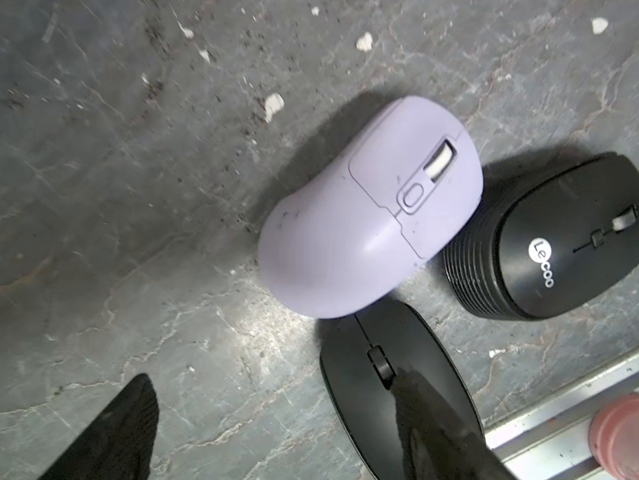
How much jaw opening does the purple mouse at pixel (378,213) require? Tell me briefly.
Probably around 0.055 m.
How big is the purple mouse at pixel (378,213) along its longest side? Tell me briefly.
Maybe 0.106 m.
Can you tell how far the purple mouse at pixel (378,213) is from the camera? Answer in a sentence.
It's roughly 0.140 m from the lens.
